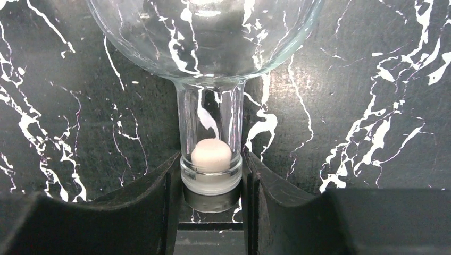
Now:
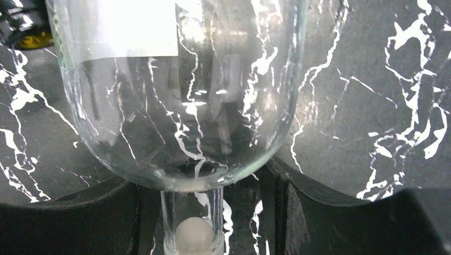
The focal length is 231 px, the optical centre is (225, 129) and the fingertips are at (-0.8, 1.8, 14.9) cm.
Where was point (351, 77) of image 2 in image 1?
out of view
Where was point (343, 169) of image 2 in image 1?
[342, 93]
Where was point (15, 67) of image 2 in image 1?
out of view
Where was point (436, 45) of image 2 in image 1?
out of view
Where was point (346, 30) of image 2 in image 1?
out of view
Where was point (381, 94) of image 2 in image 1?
[391, 6]
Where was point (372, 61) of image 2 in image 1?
out of view
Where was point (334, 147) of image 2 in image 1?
[334, 68]
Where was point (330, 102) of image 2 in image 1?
[334, 14]
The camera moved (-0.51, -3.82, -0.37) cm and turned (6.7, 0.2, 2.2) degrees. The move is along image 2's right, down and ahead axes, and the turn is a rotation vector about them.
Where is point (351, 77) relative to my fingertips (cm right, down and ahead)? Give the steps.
Match in image 1: out of view, so can't triangulate
Depth by eye ~ 14.5 cm
Right of the camera = (x - centre x) * depth / focal length = (351 - 225) * 14.5 / 231 = 7.9 cm
Down from the camera = (y - centre y) * depth / focal length = (77 - 129) * 14.5 / 231 = -3.3 cm
From the fingertips = (right, down, depth) - fingertips = (7.9, -3.3, 14.5) - (-0.8, 1.8, 14.9) = (8.7, -5.1, -0.4) cm
Between the fingers? no
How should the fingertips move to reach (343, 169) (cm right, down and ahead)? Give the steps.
Match in image 1: (342, 93)
Lens distortion: small
With the camera's turn undone = (342, 93) rotated by (-6.7, -0.2, -2.2) degrees = (339, 116)
Parallax in y = 116 - 169 = -53 px
Pixels from centre = 116 - 129 = -13 px
Depth = (focal length * move down - pixels from centre * move ahead) / parallax = (231 * (-3.82) - (-13) * (-0.37)) / (-53) = (-882.42 - 4.81) / (-53) = -887.23 / (-53) = 16.7 cm
Right of the camera = (x - centre x) * depth / focal length = (343 - 225) * 16.7 / 231 = 8.5 cm
Down from the camera = (y - centre y) * depth / focal length = (169 - 129) * 16.7 / 231 = 2.9 cm
From the fingertips = (right, down, depth) - fingertips = (8.5, 2.9, 16.7) - (-0.8, 1.8, 14.9) = (9.3, 1.1, 1.8) cm
Between the fingers? no
